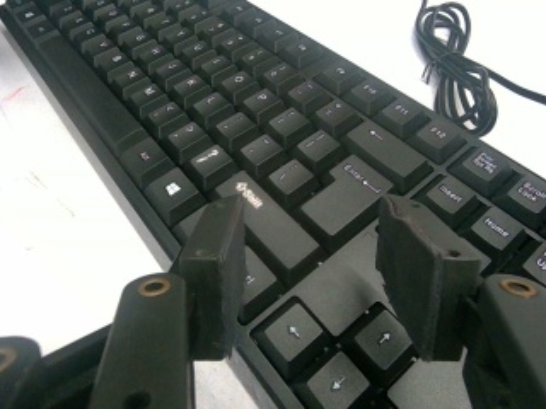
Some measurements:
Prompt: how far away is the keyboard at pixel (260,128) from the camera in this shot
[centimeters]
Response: 16.7cm

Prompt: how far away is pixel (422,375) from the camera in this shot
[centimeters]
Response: 10.5cm

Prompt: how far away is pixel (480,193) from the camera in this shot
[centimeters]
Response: 13.9cm

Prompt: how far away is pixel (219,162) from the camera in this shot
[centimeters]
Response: 15.1cm

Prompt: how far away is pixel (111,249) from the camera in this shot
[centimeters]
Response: 15.5cm

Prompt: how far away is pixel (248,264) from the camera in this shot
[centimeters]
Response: 12.6cm

